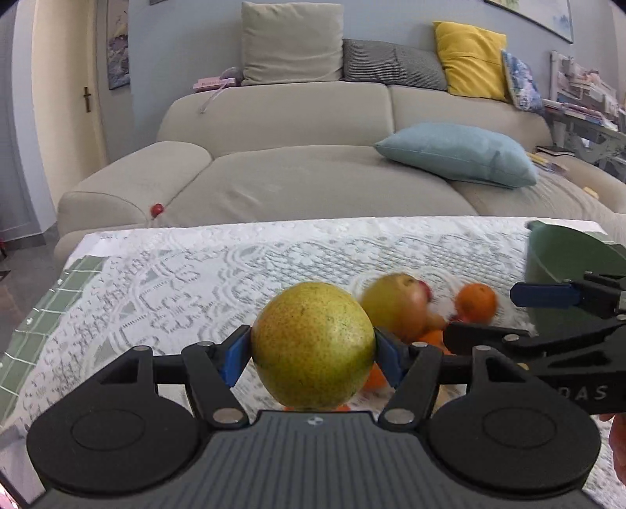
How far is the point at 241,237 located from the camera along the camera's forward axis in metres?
0.443

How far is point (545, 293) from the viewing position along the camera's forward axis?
152 mm

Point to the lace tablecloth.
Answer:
(195,274)

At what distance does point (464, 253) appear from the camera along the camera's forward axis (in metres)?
0.387

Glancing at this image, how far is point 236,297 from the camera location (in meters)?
0.321

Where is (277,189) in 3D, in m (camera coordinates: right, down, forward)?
(-0.080, -0.154, 0.609)

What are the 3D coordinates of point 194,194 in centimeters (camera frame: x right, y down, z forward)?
(-28.5, -16.1, 64.0)

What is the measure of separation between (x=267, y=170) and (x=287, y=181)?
4.18 inches

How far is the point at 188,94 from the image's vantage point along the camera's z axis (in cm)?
107.2

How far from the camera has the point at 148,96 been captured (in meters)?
1.108

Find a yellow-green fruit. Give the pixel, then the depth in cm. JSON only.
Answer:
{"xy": [313, 345], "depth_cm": 11.7}

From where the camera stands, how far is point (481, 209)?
0.599 meters

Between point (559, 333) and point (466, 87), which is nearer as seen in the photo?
point (559, 333)

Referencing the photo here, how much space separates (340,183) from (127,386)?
609 mm

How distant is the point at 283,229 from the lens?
1.514ft

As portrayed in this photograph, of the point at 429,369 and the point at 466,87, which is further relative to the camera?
the point at 466,87

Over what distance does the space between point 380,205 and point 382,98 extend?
2.582ft

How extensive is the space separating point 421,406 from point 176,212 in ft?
2.045

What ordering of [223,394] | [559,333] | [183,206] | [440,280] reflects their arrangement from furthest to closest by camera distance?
[183,206], [440,280], [559,333], [223,394]
